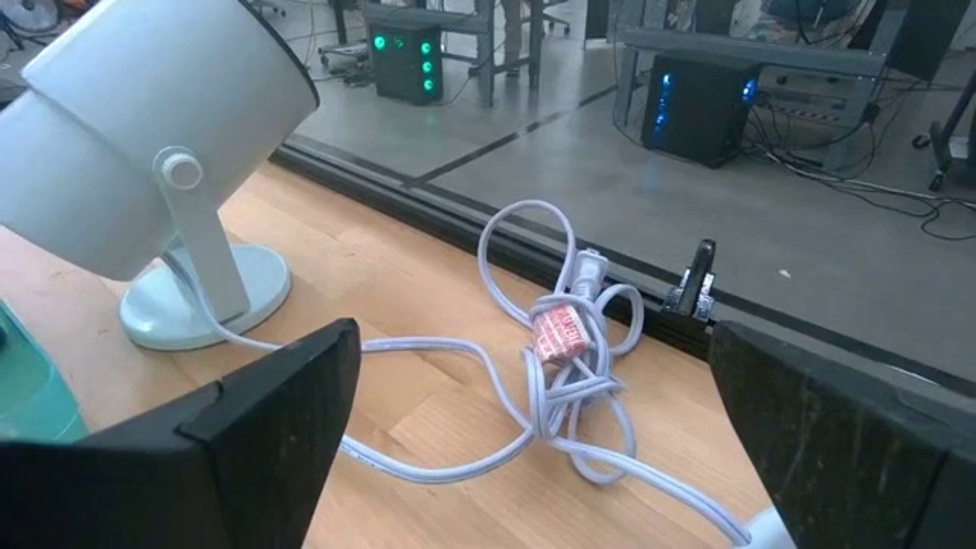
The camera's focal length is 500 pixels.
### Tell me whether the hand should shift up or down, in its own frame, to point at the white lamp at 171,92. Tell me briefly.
Shift up.

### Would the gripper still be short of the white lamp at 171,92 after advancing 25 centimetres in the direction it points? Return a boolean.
False

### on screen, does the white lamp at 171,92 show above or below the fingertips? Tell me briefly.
The white lamp at 171,92 appears above the fingertips in the shot.

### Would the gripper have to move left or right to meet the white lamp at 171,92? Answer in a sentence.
To bring the tool in line with the white lamp at 171,92, nudge it left.

